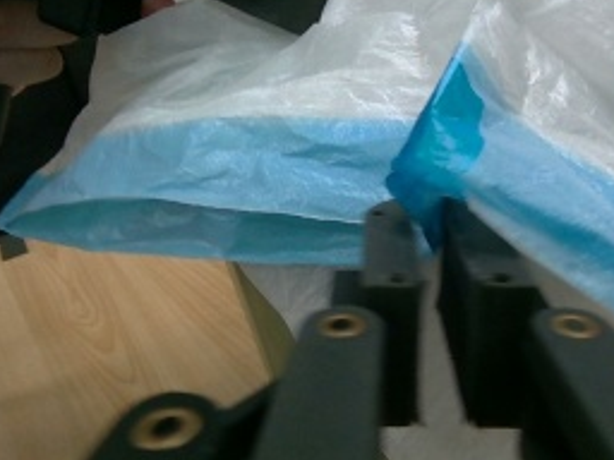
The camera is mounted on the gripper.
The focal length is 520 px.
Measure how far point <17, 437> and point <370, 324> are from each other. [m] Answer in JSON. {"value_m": 0.335}
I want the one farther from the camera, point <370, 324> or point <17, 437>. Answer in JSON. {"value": "point <17, 437>"}
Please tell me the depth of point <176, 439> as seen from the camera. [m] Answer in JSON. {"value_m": 0.057}
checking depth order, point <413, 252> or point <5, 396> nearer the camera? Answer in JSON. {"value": "point <413, 252>"}
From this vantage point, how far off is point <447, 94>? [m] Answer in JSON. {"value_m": 0.097}
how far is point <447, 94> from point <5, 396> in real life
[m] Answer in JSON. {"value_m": 0.367}
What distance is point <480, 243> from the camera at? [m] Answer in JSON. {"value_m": 0.084}
